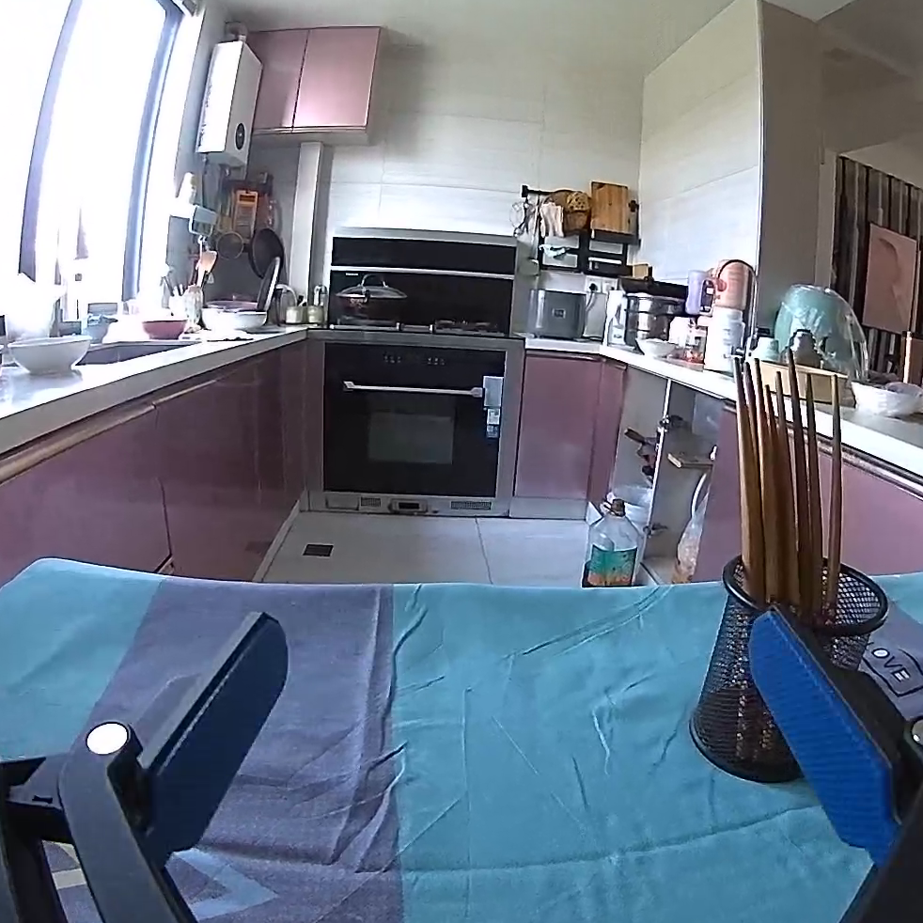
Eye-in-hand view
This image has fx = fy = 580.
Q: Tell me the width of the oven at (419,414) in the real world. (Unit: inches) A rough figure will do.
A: The real width of the oven at (419,414) is roughly 30 in.
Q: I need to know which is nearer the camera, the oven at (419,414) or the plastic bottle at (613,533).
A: Of the oven at (419,414) and the plastic bottle at (613,533), the camera is closer to the plastic bottle.
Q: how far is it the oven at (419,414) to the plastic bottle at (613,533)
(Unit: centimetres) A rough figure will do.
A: The plastic bottle at (613,533) lies at a distance from the oven at (419,414) of about 92 cm.
